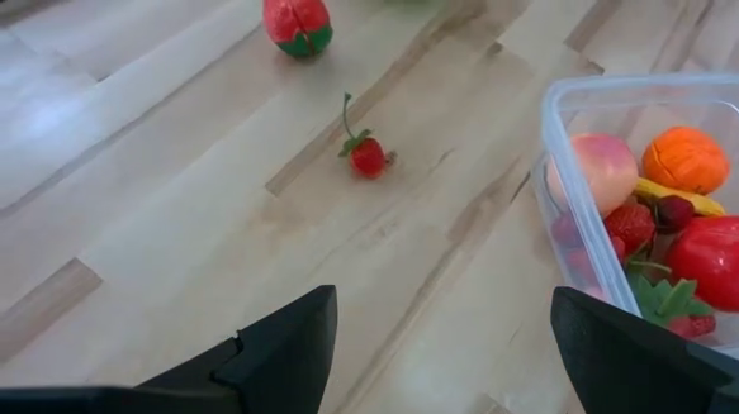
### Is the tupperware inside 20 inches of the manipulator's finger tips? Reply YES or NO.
YES

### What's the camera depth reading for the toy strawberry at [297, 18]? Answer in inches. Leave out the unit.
10.6

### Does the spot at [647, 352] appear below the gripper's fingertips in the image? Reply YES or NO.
YES

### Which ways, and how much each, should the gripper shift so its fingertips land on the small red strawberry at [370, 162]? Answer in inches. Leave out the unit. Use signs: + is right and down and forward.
[-1.4, -0.3, +6.5]

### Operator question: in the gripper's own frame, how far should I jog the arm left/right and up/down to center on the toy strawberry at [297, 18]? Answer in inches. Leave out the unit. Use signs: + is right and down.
[-3.3, -3.8]

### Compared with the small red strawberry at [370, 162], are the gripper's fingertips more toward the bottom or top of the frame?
bottom

